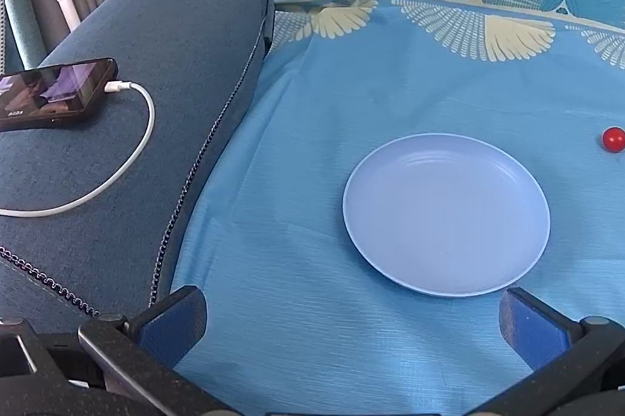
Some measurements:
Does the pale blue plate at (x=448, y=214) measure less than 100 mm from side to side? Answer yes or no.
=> No
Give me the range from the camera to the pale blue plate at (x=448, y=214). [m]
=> Approximately 0.429 m
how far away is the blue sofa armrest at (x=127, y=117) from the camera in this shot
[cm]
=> Approximately 32.8 cm
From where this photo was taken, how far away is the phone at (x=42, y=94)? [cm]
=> Approximately 30.6 cm
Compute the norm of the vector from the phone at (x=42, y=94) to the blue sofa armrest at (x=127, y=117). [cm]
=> Approximately 8.4 cm
